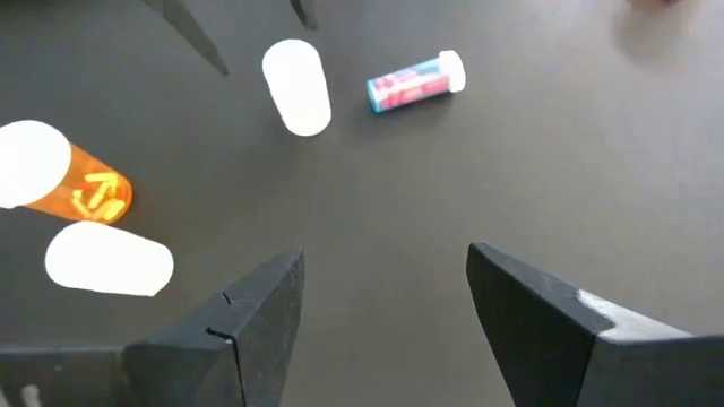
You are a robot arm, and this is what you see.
<question>If air were blown at the orange bottle at pixel 68,180 from the outside inward toward the photo's middle, which way would the orange bottle at pixel 68,180 be pushed, left or right?</question>
<answer>right</answer>
<question>To move the orange bottle at pixel 68,180 toward the middle of the image, do I slide it left or right?</question>
<answer>right</answer>
